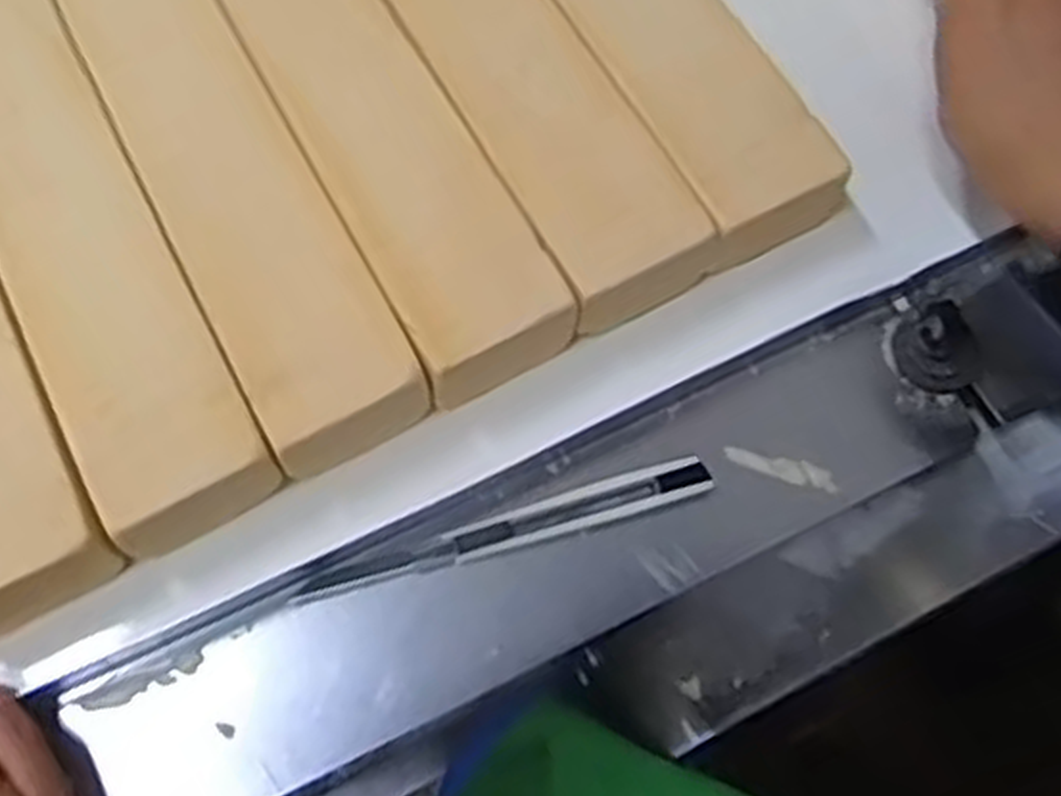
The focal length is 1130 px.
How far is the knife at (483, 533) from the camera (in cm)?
52.5
